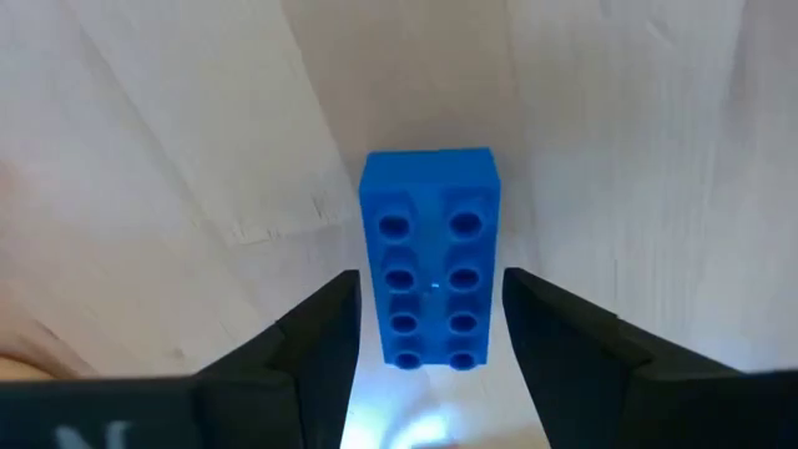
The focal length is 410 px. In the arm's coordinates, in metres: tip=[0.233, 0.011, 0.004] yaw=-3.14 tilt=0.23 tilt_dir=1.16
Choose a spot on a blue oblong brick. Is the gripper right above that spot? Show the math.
Blue oblong brick: at (429, 277)
Where the gripper would land: (434, 294)
Error right in the image ≈ -0.001 m
Error up in the image ≈ 0.008 m
Image right, in the arm's axes = (cos(yaw), sin(yaw)) = (cos(-3.14), sin(-3.14)) = (-1.000, -0.002)
Image up, in the arm's axes = (-sin(yaw), cos(yaw)) = (0.002, -1.000)
Move = error right · image right + error up · image up = -0.001 · (-1.000, -0.002) + 0.008 · (0.002, -1.000) = (0.001, -0.008) m
Target = tip + move = (0.233, 0.011) + (0.001, -0.008) = (0.234, 0.003) m
Distance to move = √(0.001² + (-0.008)²) = 0.008 m
Lined up (within 0.02 m)? 0.008 < 0.02, so yes
